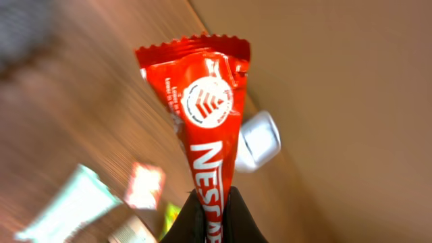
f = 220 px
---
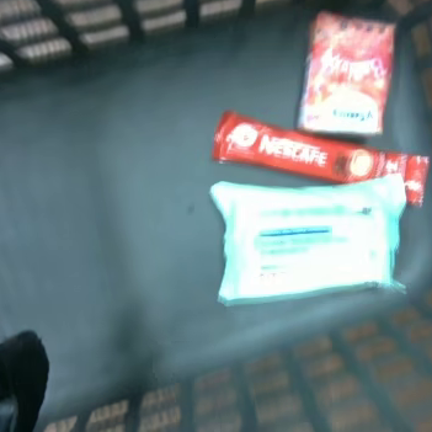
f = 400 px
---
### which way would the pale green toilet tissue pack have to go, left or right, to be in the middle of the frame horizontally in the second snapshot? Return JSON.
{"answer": "left"}

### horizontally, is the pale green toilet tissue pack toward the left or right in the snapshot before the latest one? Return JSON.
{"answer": "left"}

